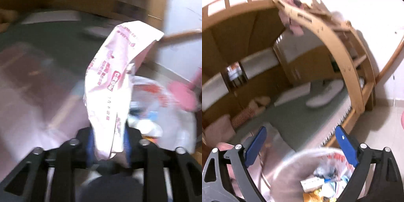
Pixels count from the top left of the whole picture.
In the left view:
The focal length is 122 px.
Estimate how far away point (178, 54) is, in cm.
104.1
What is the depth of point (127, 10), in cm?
94.9
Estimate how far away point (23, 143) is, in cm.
22.8
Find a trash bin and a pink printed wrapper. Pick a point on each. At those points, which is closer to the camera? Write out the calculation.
Trash bin: at (178, 120), depth ≈ 33.9 cm
Pink printed wrapper: at (113, 88), depth ≈ 10.0 cm
Depths: 10.0 < 33.9
Closer to the camera: pink printed wrapper
